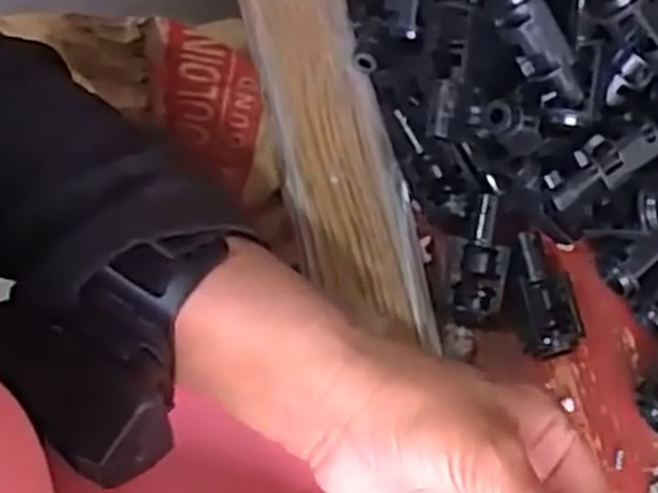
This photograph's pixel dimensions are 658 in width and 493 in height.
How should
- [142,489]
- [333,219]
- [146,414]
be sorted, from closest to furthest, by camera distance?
1. [146,414]
2. [142,489]
3. [333,219]

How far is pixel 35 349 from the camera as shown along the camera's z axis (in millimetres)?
307

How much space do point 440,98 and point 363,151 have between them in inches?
2.55

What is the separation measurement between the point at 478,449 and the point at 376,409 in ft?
0.11

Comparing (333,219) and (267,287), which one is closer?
(267,287)

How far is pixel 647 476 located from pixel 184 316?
19.5 centimetres

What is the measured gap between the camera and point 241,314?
0.29 meters

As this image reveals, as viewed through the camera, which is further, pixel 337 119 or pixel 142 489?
pixel 337 119

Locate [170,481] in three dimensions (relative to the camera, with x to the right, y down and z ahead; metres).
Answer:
(-0.061, 0.094, 0.365)

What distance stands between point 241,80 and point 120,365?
628mm

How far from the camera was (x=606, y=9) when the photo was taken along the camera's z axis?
300 millimetres

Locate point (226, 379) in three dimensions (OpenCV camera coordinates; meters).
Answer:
(-0.032, 0.044, 0.298)

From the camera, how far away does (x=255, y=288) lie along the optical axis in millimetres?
293

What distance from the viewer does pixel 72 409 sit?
0.958 feet

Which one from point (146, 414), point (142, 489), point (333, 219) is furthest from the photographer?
point (333, 219)

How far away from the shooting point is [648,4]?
0.29 metres

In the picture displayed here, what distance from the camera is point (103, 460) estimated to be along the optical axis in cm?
28.4

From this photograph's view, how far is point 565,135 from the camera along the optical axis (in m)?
0.34

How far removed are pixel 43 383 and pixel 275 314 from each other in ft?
0.25

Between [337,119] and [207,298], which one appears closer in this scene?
[207,298]

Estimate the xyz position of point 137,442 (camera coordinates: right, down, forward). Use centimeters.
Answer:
(-5.9, 6.3, 29.3)

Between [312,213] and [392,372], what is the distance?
0.13 m

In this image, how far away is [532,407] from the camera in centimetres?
28.3
